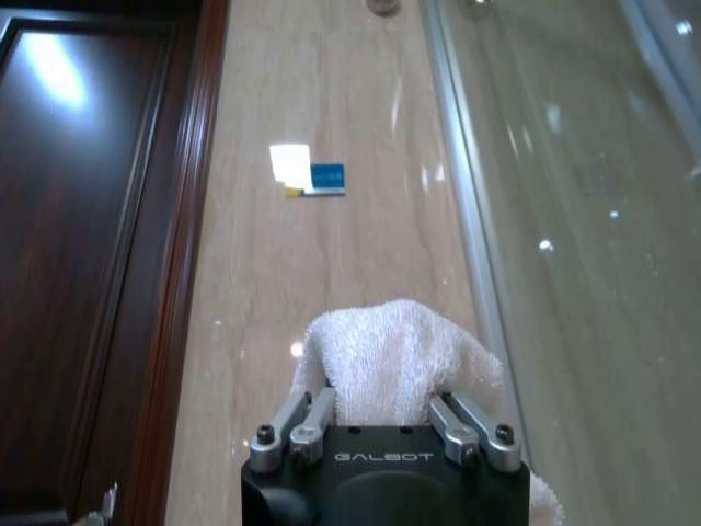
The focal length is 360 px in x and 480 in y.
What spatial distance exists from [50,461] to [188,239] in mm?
354

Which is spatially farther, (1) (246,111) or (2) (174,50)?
(2) (174,50)

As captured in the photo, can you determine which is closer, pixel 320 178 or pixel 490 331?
pixel 490 331

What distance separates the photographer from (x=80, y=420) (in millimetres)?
588

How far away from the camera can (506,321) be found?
55.9 centimetres

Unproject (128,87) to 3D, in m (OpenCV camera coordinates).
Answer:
(-0.525, -0.311, 0.809)

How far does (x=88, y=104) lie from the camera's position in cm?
78.6

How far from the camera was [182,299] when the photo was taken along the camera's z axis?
55.4cm

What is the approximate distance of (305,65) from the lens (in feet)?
2.543

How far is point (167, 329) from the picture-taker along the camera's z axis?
21.14 inches

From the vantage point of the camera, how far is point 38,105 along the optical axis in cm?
77.3

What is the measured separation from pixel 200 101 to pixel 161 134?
15.4cm

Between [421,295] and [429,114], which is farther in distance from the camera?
[429,114]

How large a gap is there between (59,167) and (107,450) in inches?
18.34

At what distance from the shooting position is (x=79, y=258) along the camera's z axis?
0.679 metres

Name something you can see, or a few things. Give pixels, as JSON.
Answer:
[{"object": "bunched towel", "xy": [399, 351]}]

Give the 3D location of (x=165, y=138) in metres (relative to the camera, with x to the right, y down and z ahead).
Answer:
(-0.420, -0.212, 0.778)

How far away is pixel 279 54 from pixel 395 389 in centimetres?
76.2
